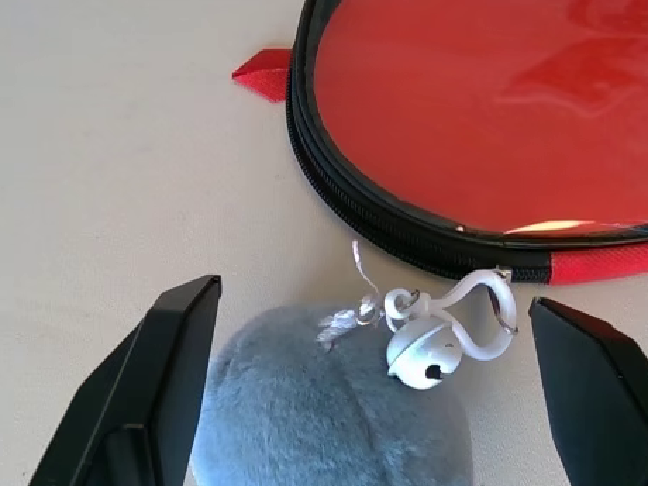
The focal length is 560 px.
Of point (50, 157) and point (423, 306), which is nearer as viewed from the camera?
point (423, 306)

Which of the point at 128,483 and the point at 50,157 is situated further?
the point at 50,157

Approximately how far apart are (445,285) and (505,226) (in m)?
0.029

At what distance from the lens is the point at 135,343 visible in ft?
0.307

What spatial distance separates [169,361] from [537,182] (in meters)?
0.150

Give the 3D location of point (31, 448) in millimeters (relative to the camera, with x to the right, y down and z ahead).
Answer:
(-110, 77, 204)

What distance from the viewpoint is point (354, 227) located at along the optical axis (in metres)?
0.208

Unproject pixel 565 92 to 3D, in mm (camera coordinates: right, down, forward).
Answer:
(88, -55, 206)

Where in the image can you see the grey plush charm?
[314, 426]

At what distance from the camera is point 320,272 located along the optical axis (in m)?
0.208

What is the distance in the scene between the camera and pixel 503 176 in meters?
0.199

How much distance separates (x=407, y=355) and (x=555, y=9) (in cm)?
15.4

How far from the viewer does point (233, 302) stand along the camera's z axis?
21.0 cm

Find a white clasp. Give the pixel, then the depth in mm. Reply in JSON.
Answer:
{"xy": [450, 338], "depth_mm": 148}

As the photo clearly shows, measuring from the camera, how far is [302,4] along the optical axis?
25.5 centimetres

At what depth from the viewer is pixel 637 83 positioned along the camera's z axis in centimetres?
20.1

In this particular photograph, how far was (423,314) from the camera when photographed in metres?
0.152

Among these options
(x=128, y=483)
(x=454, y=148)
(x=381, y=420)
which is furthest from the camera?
(x=454, y=148)

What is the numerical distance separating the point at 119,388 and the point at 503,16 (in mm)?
203
